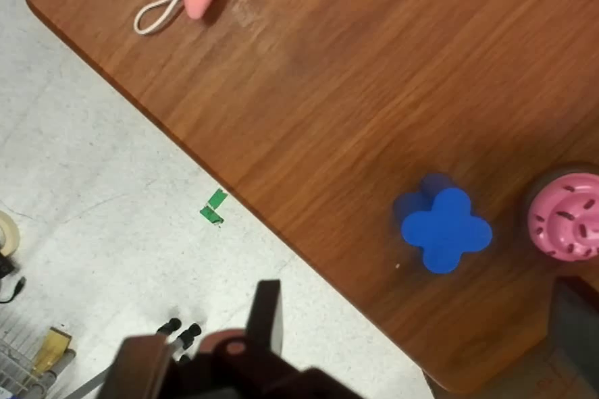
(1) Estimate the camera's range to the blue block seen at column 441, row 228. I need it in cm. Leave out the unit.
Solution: 23.4
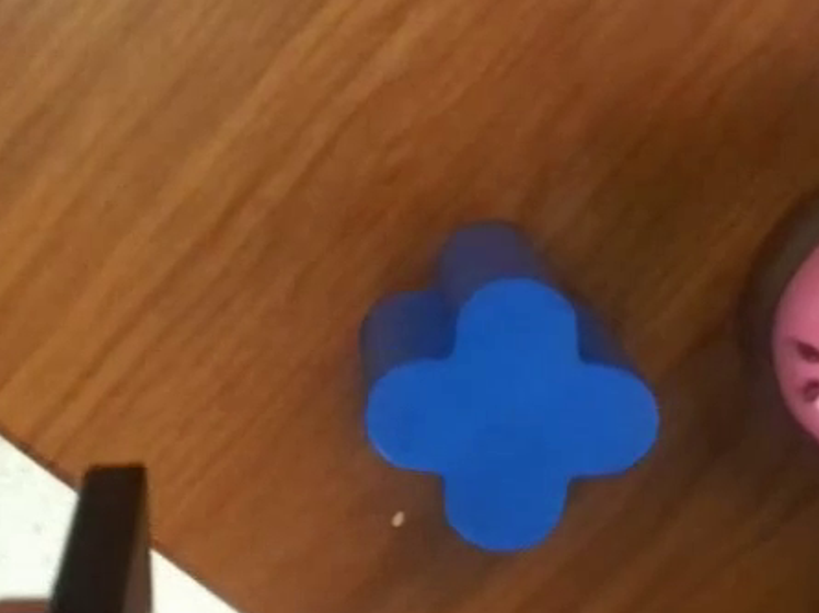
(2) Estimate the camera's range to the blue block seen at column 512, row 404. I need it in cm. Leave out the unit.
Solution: 19.8
